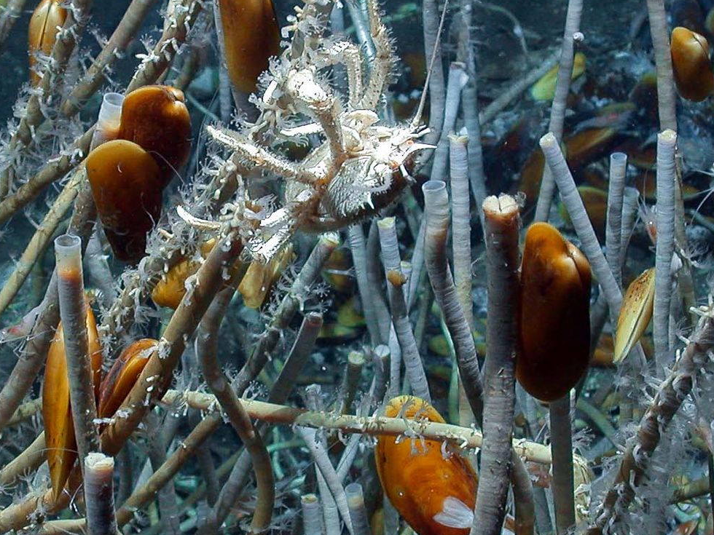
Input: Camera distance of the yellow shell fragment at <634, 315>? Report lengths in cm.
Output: approx. 57.1 centimetres
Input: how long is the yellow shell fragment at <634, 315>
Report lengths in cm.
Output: approx. 4.1 centimetres
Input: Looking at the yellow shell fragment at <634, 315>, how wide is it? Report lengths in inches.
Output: approx. 0.5 inches
